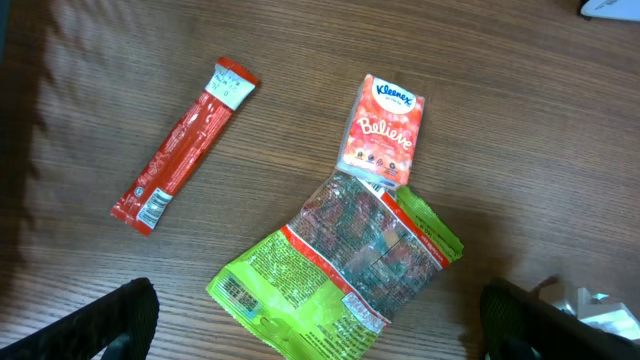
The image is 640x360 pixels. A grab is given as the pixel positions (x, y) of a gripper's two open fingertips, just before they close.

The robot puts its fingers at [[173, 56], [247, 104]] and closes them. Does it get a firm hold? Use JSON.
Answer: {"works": false, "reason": "off_balance"}

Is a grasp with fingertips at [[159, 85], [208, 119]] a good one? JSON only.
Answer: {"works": false, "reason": "finger_hits_object"}

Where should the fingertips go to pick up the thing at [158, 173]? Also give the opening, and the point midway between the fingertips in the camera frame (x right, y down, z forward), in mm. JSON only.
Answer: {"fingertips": [[158, 126], [215, 167]], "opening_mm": 53, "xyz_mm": [-105, -26, 254]}

